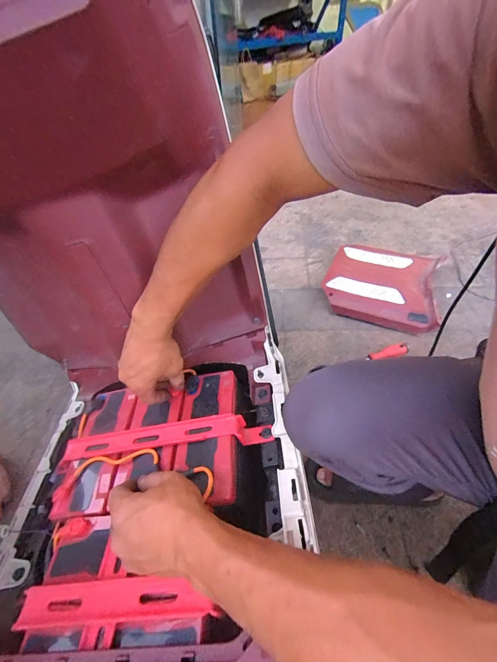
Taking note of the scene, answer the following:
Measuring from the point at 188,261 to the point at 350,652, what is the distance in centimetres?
29.8

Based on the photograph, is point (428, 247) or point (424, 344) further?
point (428, 247)

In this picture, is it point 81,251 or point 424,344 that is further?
point 424,344

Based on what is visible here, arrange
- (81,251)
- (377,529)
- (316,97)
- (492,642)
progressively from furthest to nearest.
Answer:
(377,529) > (81,251) > (316,97) > (492,642)

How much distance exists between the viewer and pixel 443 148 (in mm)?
208

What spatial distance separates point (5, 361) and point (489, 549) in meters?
1.18

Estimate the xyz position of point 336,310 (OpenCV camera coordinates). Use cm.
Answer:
(26.8, -6.3, 88.8)

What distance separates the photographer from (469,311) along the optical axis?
87.7 centimetres

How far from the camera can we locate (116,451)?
387mm

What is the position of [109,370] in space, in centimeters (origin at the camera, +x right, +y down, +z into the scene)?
(-22.7, 6.5, 47.6)

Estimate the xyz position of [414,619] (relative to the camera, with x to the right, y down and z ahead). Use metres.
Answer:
(0.085, 0.148, 0.150)

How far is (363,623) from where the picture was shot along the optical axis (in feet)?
0.50

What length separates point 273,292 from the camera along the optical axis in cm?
101.8

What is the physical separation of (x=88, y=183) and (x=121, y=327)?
7.03 inches

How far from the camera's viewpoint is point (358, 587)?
6.71 inches

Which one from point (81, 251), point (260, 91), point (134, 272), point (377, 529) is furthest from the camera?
point (260, 91)

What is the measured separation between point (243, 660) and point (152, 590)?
0.339ft

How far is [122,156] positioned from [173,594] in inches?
16.65

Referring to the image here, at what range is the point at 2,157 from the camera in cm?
26.4

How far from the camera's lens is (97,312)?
1.300 ft

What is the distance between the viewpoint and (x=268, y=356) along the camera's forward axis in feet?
1.53

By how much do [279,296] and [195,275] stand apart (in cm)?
71.9

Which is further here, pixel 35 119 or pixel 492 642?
pixel 35 119
